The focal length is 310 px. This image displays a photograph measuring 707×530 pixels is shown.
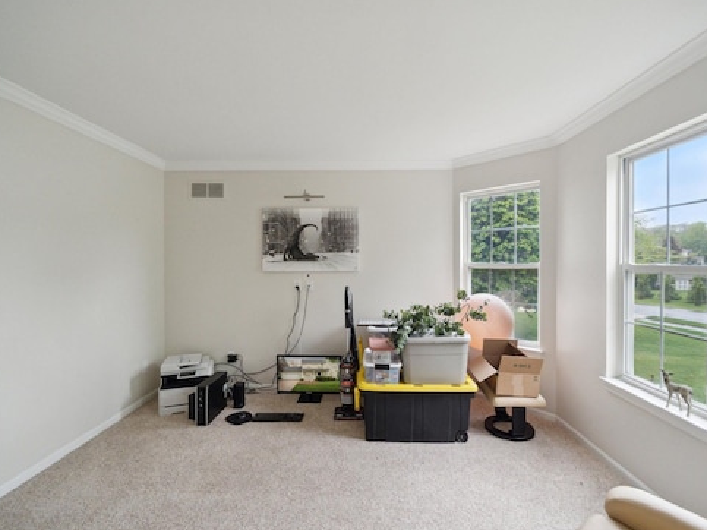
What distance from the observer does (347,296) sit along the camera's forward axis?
2.63m

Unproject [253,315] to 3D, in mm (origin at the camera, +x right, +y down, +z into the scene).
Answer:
(-1057, 541, 3443)

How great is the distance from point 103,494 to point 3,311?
1.24 metres

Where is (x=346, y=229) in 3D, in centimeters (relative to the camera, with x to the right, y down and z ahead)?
(-6, -39, 338)

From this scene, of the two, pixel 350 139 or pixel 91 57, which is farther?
pixel 350 139

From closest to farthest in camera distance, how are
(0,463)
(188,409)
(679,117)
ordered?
(679,117) < (0,463) < (188,409)

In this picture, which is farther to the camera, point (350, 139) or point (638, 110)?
point (350, 139)

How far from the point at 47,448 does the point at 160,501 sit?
1033 mm

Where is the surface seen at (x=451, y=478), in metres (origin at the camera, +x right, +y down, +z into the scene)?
(0.63, 1.34, 1.98)

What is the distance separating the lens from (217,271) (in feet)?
11.3

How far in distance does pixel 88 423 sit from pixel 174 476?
1.03 metres

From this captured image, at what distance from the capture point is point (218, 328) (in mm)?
3438

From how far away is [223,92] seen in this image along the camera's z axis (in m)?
2.01

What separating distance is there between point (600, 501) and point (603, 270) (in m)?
1.40

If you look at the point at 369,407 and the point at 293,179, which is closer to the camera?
the point at 369,407

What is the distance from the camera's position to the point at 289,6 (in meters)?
1.30

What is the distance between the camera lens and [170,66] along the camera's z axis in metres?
1.74

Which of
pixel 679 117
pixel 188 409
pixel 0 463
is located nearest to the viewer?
pixel 679 117

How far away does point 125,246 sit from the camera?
2906mm

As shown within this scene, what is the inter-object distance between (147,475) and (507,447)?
8.07 feet

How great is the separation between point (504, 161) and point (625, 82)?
3.71ft

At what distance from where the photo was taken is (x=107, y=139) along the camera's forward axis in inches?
106

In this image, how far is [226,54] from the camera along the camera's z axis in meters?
1.63
